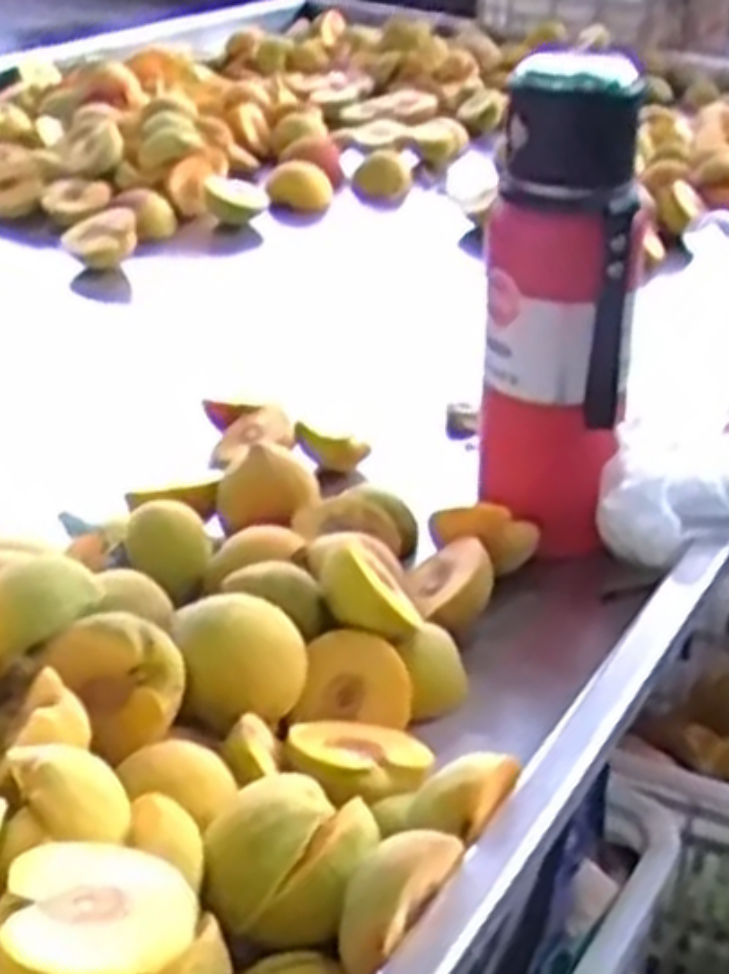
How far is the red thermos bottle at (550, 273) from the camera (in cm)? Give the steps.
Edges: (567, 48), (553, 557)
Actual size: about 27.6 cm
Size in the image = sqrt((567 - 553)^2 + (557 - 48)^2) = 509 px
Focal length: about 1340 px
Depth = focal length * actual size / size in the image = 1340 * 27.6 / 509 = 72.7 cm
